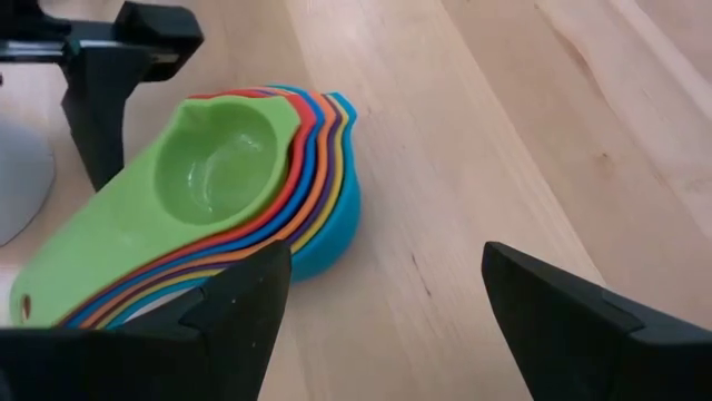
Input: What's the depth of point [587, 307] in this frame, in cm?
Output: I'd estimate 6.6 cm.
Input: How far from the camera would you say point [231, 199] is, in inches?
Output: I'd say 5.4 in.
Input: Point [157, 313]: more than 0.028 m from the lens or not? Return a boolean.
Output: true
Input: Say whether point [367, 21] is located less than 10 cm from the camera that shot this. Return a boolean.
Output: false
